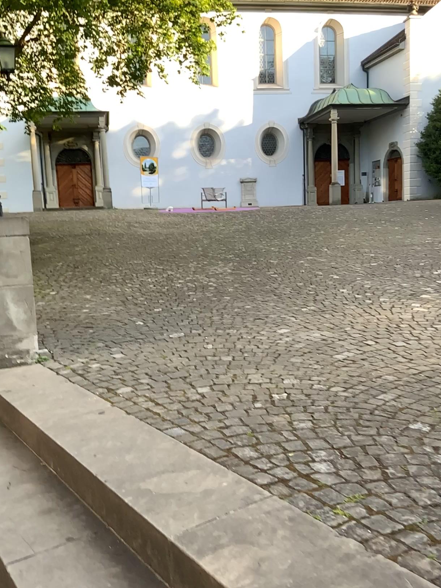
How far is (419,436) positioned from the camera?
215 centimetres

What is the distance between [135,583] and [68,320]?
2.98 meters

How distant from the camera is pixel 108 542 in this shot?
175cm

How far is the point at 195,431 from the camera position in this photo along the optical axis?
7.41ft

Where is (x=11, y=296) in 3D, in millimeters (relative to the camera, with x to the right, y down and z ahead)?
(-1280, 14, 3512)

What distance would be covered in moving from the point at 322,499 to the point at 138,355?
76.9 inches

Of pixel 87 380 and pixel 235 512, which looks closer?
pixel 235 512

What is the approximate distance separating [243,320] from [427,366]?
1.56 metres

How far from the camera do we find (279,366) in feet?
10.5

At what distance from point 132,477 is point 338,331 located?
2495 millimetres

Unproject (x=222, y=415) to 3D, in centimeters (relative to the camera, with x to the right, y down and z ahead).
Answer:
(1, 51, 244)

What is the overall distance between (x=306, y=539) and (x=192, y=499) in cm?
38

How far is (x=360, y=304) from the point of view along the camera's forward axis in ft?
16.3

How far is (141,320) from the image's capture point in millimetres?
4352

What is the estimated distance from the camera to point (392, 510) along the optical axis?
1614 mm

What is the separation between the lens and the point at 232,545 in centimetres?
142

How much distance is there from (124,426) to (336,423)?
33.2 inches

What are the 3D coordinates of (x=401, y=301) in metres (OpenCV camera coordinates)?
(1.56, 0.07, 5.00)

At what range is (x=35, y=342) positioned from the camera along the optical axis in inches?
143
